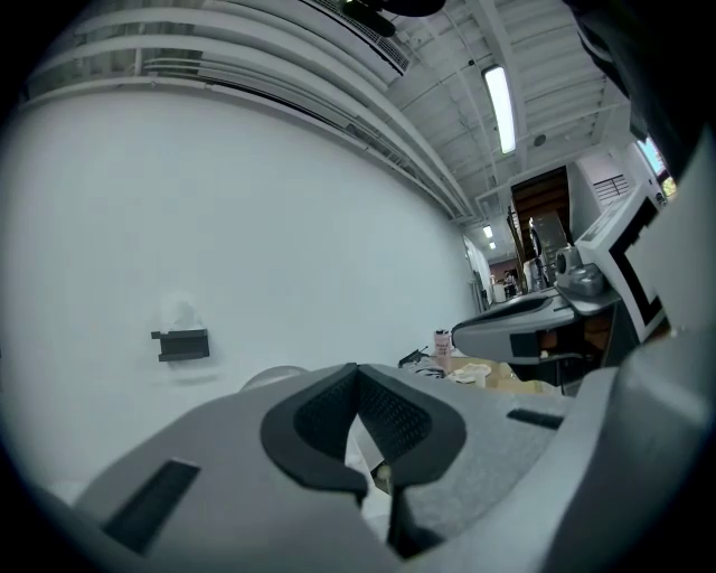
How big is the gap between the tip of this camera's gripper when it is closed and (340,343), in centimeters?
76.0

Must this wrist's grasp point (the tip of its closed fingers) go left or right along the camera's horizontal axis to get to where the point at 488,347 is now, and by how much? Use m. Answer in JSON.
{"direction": "right", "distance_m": 0.093}

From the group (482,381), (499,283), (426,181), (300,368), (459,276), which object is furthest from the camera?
(499,283)

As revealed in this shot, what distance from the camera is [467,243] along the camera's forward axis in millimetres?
3411

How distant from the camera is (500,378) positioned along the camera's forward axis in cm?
58.5

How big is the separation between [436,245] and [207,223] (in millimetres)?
2289

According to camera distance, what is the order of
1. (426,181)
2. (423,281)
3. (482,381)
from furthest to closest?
1. (426,181)
2. (423,281)
3. (482,381)

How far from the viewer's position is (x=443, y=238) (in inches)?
92.99

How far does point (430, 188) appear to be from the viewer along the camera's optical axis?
2122 mm

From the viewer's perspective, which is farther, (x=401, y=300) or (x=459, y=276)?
(x=459, y=276)

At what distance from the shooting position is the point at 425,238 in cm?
186.5

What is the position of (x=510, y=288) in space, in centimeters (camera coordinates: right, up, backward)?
(412.7, -10.0, -355.4)

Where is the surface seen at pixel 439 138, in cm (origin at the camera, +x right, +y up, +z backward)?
(101.3, 177.0, -153.4)

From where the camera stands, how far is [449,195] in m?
2.201

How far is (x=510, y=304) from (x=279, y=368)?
20.79 inches

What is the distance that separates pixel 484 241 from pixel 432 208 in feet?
8.758

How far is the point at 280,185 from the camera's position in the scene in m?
0.797

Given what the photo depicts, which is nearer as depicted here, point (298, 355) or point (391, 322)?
point (298, 355)

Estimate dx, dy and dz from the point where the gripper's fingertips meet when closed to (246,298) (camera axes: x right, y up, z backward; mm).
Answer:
(-435, -1, -487)

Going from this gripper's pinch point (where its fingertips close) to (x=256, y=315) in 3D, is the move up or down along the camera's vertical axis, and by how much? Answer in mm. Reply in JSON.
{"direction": "down", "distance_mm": 68}

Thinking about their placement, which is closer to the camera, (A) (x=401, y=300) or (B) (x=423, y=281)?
(A) (x=401, y=300)

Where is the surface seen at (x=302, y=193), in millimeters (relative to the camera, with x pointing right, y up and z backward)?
(-304, 529, -884)

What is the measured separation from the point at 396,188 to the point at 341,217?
3.560ft

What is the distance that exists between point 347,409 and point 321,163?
1354mm

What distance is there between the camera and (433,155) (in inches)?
56.73

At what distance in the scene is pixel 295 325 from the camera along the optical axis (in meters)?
0.704

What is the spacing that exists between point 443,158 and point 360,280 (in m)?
2.241
